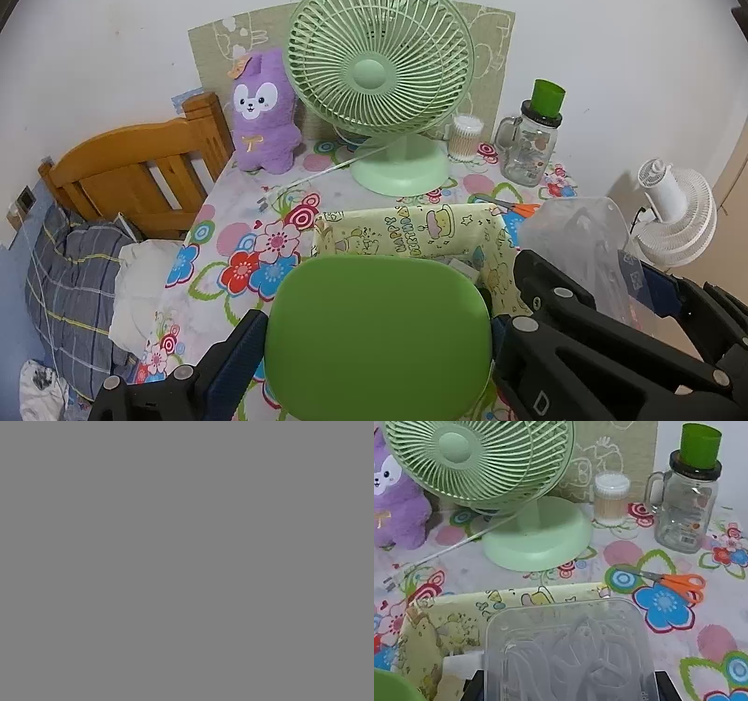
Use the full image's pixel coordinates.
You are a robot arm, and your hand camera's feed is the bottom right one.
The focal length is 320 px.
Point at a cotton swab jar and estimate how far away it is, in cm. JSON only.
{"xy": [611, 498], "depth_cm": 46.2}
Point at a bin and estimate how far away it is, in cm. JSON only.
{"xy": [429, 635], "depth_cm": 30.8}
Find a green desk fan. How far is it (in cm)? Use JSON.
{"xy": [491, 449], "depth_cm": 26.6}
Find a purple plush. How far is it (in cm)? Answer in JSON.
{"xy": [392, 501], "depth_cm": 43.6}
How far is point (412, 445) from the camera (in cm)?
26.6
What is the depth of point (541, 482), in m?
0.319
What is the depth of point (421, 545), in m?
0.502
